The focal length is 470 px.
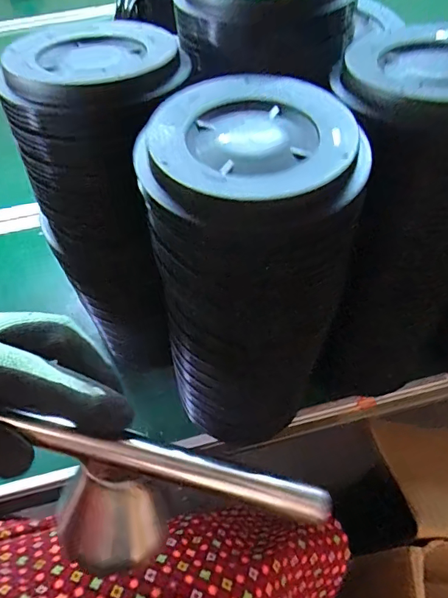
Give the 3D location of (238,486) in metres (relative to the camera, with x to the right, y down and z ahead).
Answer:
(0.007, 0.090, 0.223)

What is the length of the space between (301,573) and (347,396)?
0.169 metres

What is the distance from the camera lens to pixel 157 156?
0.764ft

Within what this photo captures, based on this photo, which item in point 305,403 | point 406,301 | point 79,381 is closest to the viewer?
point 79,381

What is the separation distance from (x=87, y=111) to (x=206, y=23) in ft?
0.344

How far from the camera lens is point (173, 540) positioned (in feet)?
1.084

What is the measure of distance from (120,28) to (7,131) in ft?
2.625

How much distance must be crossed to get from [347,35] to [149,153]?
176 mm

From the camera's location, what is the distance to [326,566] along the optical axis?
14.41 inches

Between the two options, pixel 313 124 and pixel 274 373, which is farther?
pixel 274 373

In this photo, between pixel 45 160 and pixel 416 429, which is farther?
pixel 416 429

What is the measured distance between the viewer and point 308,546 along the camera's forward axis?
35.4 centimetres

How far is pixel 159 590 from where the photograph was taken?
290mm

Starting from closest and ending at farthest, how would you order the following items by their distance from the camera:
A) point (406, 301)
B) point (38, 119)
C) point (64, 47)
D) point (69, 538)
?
1. point (69, 538)
2. point (38, 119)
3. point (64, 47)
4. point (406, 301)

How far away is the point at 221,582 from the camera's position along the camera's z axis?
0.987 feet

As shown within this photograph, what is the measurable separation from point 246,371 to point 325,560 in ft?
0.523

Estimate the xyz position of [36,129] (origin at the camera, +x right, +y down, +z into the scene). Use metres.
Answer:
(-0.111, -0.101, 0.277)

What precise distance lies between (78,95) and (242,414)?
299 millimetres

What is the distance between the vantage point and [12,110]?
27.5 centimetres

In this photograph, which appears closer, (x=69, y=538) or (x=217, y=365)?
(x=69, y=538)

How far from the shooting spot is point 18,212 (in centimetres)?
62.0

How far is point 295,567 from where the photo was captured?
344 mm

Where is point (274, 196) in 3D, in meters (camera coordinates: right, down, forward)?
(0.023, -0.046, 0.209)
